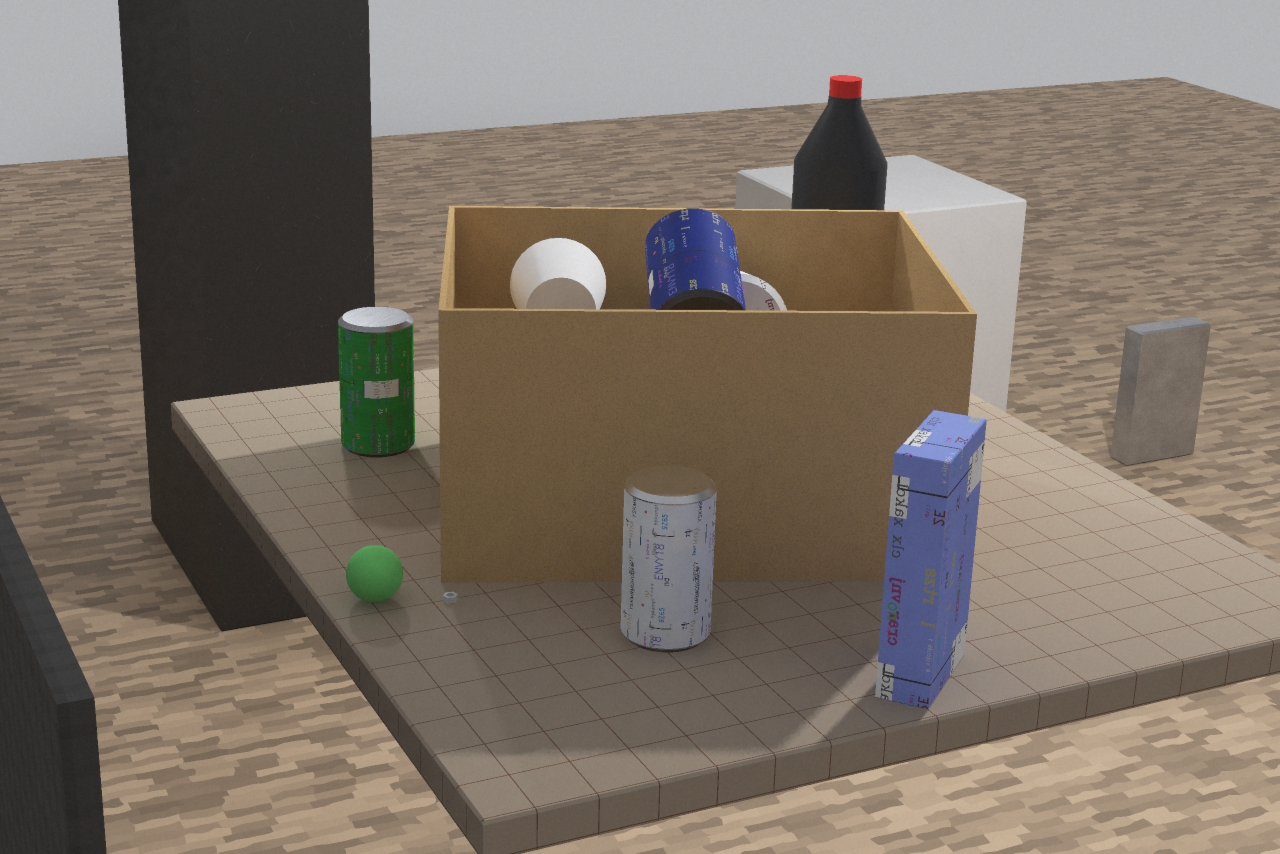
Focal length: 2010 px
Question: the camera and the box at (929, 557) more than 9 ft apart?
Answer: No

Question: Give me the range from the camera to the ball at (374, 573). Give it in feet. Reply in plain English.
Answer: Maybe 4.9 ft.

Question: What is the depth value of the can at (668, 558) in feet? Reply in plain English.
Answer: Estimated at 4.7 ft.

